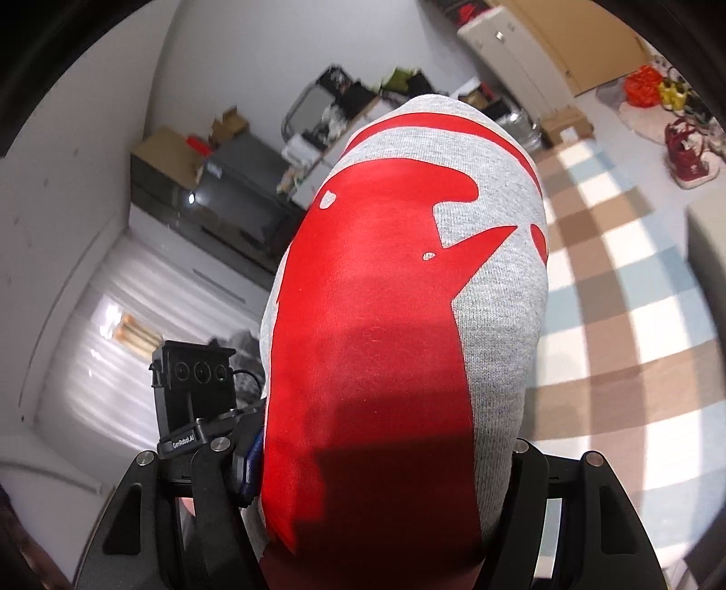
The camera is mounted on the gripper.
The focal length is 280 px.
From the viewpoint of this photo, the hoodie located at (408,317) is 6.2 cm away.
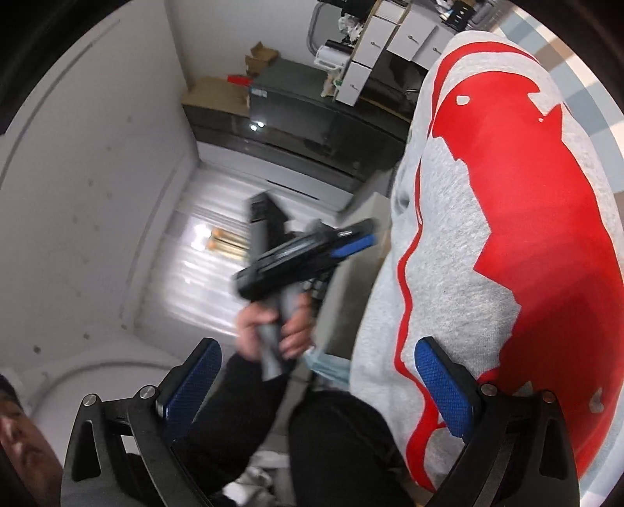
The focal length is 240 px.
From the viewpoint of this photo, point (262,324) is 20.7 cm away.
